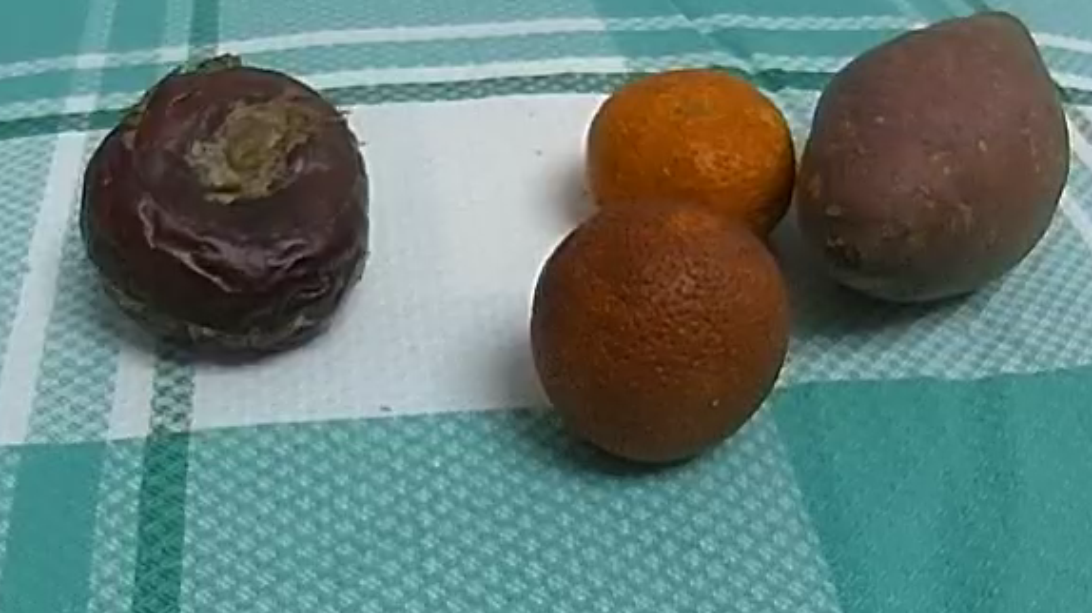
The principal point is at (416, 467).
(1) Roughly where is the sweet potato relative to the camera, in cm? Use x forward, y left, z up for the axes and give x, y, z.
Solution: (13.9, -6.8, 3.9)
